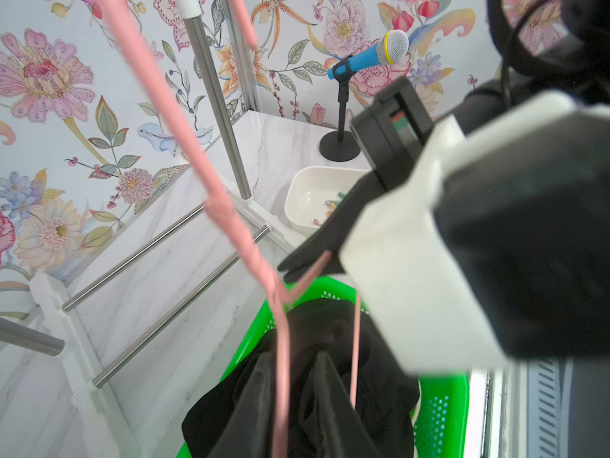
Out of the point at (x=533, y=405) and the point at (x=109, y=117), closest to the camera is the point at (x=533, y=405).
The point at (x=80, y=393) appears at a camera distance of 360 mm.
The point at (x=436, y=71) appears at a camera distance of 606 mm.
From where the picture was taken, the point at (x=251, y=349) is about 340 mm away.
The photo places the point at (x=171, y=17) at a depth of 583 mm.
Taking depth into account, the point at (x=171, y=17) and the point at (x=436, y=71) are 635 mm apart.
